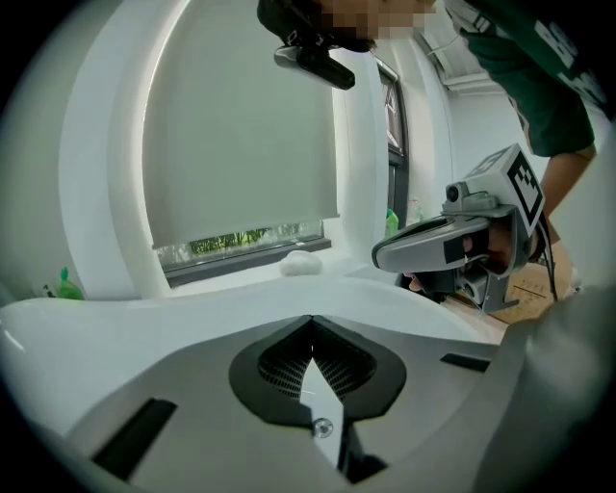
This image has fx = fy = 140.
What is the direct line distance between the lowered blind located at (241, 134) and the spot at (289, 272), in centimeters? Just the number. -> 52.1
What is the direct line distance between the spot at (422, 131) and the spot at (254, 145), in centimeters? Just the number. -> 124.6
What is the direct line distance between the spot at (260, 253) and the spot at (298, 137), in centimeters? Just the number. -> 52.7
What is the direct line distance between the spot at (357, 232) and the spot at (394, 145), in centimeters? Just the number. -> 81.9
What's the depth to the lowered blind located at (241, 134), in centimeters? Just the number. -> 38.8
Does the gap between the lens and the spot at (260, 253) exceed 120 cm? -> no
